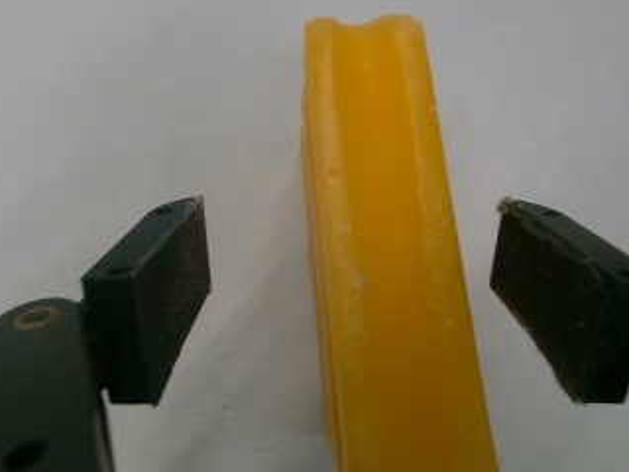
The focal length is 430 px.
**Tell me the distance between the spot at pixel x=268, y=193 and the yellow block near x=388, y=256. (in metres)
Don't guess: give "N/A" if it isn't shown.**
About 0.083 m.

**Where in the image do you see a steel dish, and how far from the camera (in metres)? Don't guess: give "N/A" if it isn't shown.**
N/A

